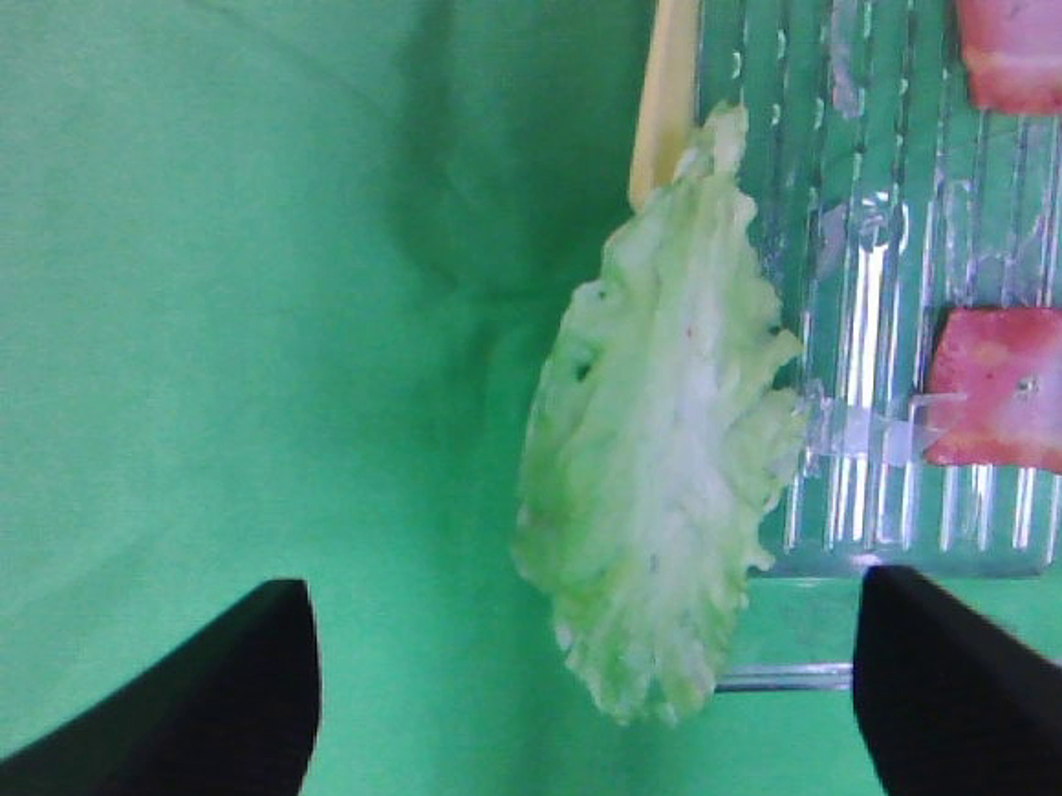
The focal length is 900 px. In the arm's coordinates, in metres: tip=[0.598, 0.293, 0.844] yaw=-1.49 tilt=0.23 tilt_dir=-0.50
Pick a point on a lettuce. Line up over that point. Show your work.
Lettuce: at (665, 440)
Where the gripper would land: (558, 569)
Offset right in the image ~ 0.024 m
Offset up in the image ~ 0.015 m
Image right, in the arm's axes = (cos(yaw), sin(yaw)) = (cos(-1.49), sin(-1.49)) = (0.081, -0.997)
Image up, in the arm's axes = (-sin(yaw), cos(yaw)) = (0.997, 0.081)
Move = offset right * image right + offset up * image up = 0.024 * (0.081, -0.997) + 0.015 * (0.997, 0.081) = (0.017, -0.023) m
Goal = tip + move = (0.598, 0.293) + (0.017, -0.023) = (0.615, 0.270) m
Distance to move = sqrt(0.017**2 + (-0.023)**2) = 0.029 m
Lined up before the move (within 0.02 m)? 0.029 >= 0.02, so no
